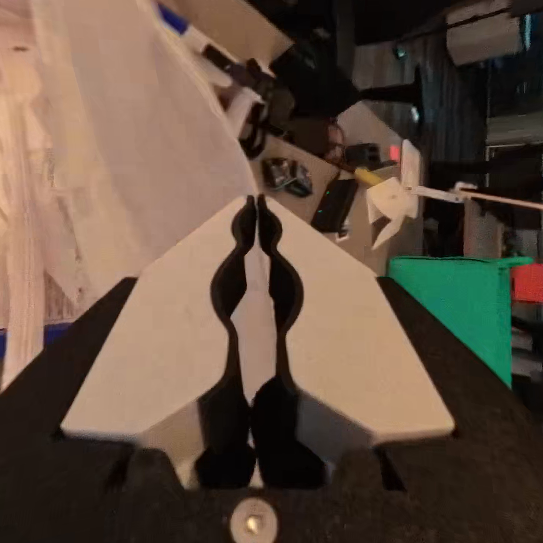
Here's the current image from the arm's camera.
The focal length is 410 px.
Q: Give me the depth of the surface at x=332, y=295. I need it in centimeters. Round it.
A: about 9 cm
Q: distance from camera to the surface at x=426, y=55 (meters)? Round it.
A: about 3.82 m
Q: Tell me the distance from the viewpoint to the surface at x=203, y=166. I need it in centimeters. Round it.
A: about 15 cm
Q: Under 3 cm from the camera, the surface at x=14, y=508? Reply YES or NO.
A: NO
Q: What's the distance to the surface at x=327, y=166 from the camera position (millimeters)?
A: about 804 mm
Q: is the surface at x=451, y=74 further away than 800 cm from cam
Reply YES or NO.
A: NO
